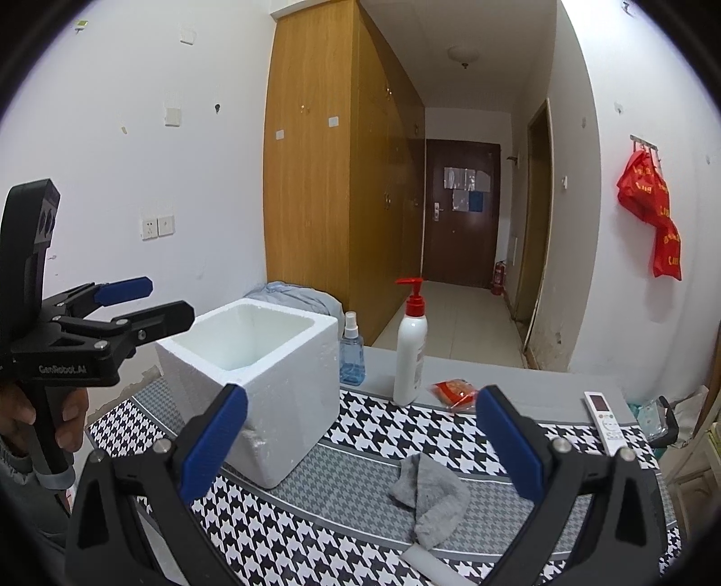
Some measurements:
Q: Which of the two, point x=421, y=240 or point x=372, y=125, is further from the camera?
A: Point x=421, y=240 is the more distant one.
Q: Which of the two, point x=537, y=286 or point x=232, y=288, is further from the camera?
A: Point x=537, y=286 is the more distant one.
Q: Which of the two, point x=414, y=102 or point x=347, y=441, is further from the camera?
A: Point x=414, y=102 is the more distant one.
Q: Give me the direct distance from point x=232, y=288 to point x=328, y=127.
A: About 1.05 meters, straight-line.
Q: depth from camera for point x=328, y=127
A: The camera is 1.27 meters from point x=328, y=127.
